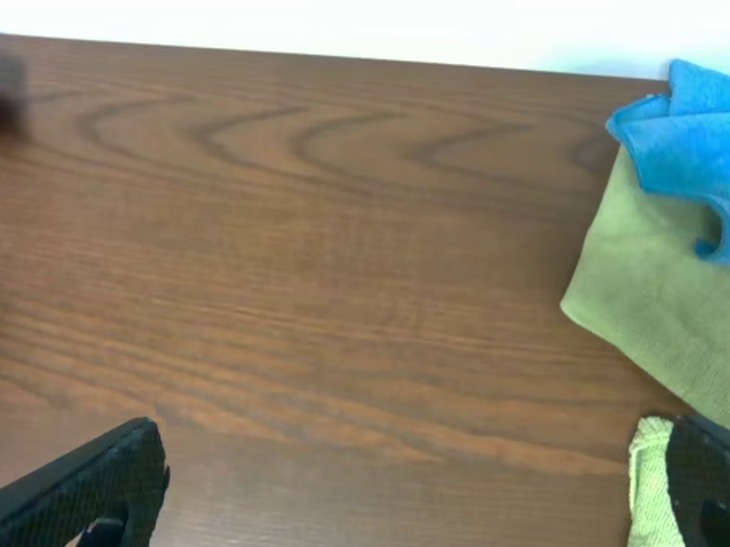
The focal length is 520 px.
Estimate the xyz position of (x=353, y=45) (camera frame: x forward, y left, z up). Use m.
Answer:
(0.496, 0.010, 0.218)

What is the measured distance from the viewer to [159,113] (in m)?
0.494

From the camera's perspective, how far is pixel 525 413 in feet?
1.164

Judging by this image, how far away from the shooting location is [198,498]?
360mm

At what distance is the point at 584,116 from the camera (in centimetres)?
44.4

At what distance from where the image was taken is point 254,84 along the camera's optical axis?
49.6 centimetres

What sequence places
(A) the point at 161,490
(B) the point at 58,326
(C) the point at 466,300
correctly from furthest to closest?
(B) the point at 58,326, (C) the point at 466,300, (A) the point at 161,490

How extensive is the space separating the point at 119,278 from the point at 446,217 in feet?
0.874

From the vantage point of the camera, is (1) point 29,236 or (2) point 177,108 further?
(2) point 177,108

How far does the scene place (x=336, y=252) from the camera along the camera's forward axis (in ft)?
1.373

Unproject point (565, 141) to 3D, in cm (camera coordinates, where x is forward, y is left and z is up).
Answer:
(43.6, -17.4, 11.4)

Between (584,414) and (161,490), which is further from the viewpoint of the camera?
(584,414)

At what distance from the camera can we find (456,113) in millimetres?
459

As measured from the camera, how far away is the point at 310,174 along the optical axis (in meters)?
0.450

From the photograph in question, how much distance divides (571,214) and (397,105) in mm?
184

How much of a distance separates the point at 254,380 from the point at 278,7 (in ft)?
1.103

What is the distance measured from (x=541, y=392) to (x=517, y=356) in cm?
2.9

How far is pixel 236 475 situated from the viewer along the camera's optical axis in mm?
362

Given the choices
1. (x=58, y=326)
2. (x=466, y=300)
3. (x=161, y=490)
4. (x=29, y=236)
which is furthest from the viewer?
(x=29, y=236)

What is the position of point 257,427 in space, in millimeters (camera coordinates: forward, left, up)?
(373, 74, -108)

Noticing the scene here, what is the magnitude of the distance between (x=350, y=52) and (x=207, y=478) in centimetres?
39.1

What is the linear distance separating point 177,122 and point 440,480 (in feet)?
1.249

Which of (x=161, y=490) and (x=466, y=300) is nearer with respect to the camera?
(x=161, y=490)
